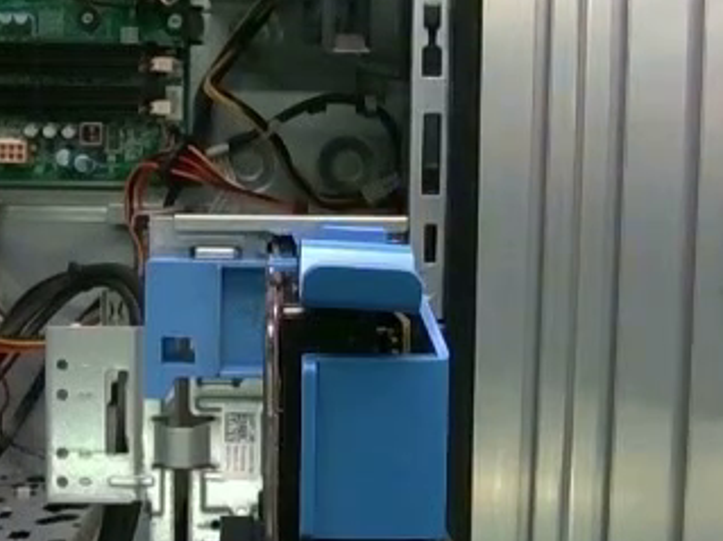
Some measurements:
Seen from the camera, point (159, 7) lies further off than point (393, 354) by about 29 cm.
In this image, the depth of the disk seen at (356, 390) is roughly 12 cm.
Of point (105, 290) and point (499, 213), the one with the larger depth is point (499, 213).
From the lens, point (64, 342) is about 29 cm away.
A straight line from the disk seen at (356, 390) to point (105, 290) would be 29 cm long.
In camera coordinates, point (649, 114) has a depth of 47 cm.
distance from point (393, 354) to point (499, 213) is roughly 35 cm
